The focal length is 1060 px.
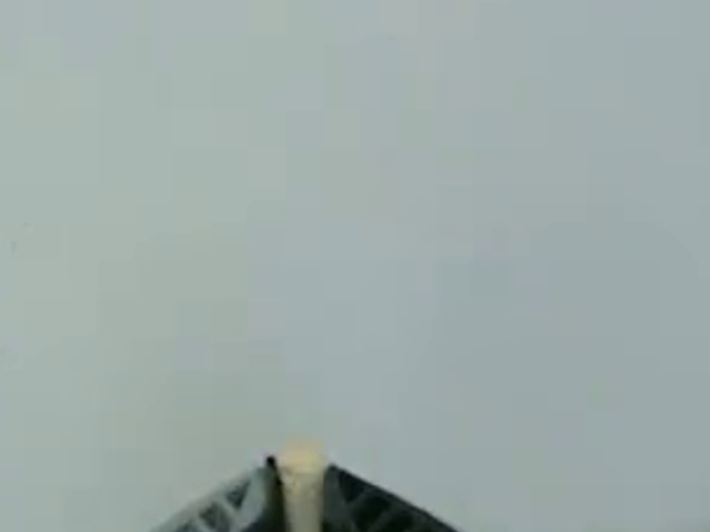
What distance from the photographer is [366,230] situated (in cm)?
45.8

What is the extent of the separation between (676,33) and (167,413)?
0.904ft

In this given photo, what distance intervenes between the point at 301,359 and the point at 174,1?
18.0 centimetres

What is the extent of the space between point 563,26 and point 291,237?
0.141 metres

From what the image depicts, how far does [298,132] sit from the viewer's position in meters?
0.422

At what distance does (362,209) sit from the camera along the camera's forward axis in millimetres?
453

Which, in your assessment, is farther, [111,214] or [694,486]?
[694,486]

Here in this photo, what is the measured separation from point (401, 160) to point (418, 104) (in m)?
0.025

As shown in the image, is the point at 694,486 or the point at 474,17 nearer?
the point at 474,17

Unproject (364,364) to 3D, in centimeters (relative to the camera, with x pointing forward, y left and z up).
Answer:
(49.4, -0.4, -4.6)

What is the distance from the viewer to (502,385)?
0.520 metres

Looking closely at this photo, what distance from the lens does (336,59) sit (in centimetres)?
41.1

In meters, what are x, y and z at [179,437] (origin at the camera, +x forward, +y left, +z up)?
(0.487, 0.080, -0.078)

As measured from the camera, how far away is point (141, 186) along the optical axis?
416mm

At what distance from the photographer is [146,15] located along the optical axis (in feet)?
1.227

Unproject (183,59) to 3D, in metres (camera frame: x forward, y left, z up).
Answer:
(0.389, 0.062, 0.074)

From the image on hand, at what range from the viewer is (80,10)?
36.6cm

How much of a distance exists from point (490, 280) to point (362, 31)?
138mm

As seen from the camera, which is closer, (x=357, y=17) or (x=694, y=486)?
(x=357, y=17)

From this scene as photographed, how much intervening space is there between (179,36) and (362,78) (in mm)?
75

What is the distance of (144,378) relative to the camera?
18.43 inches
